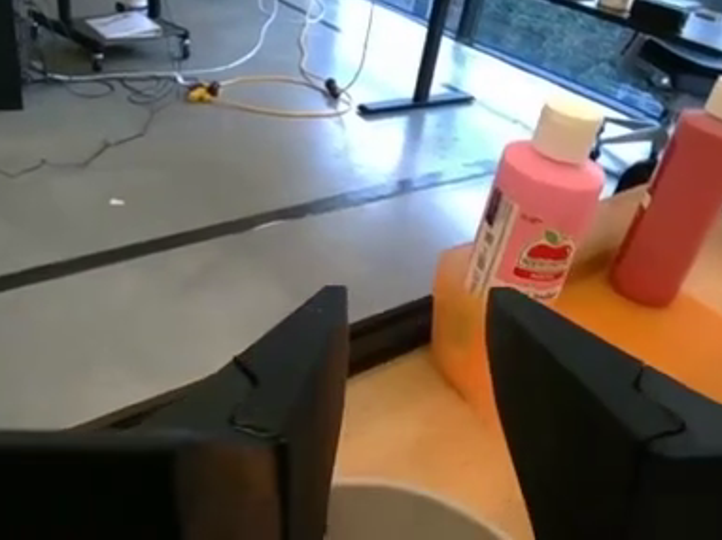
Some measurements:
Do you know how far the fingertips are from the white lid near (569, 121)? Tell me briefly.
From the end effector fingertips to the white lid near (569, 121) it is 19.1 cm.
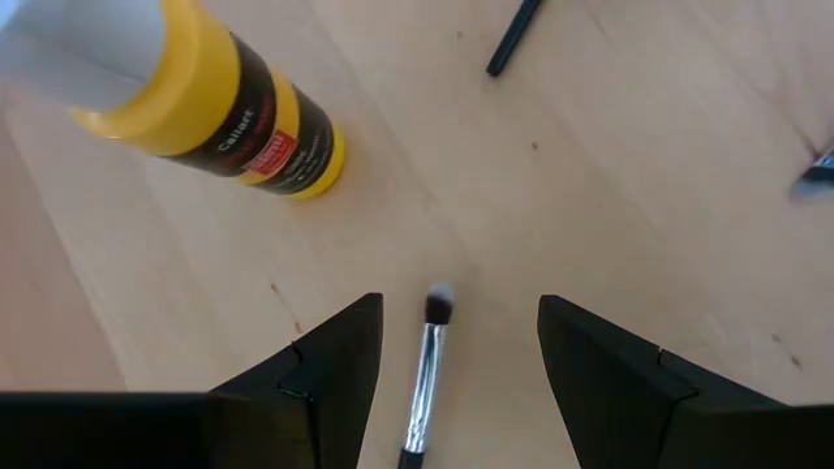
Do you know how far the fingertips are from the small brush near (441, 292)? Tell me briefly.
From the end effector fingertips to the small brush near (441, 292) it is 2.9 cm.
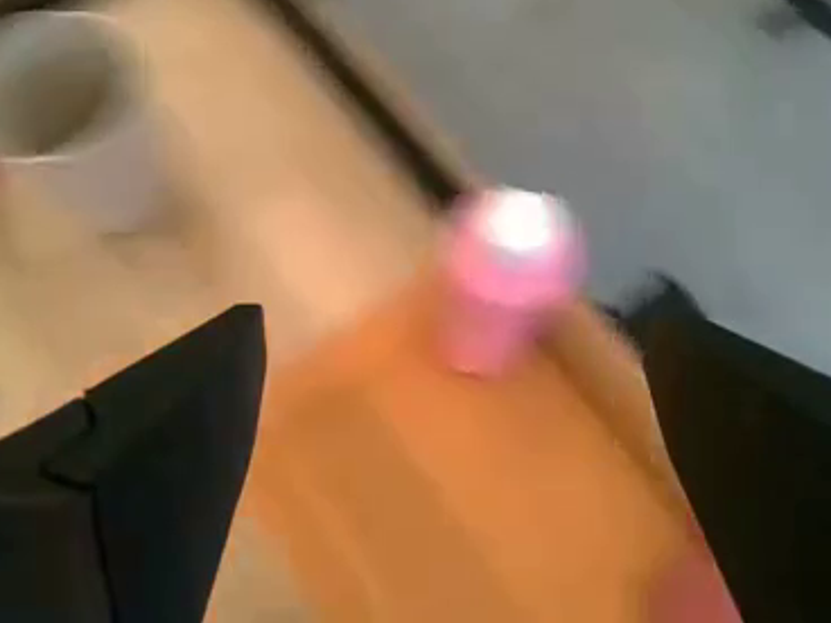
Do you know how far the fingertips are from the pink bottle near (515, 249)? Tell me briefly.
From the end effector fingertips to the pink bottle near (515, 249) it is 18.1 cm.
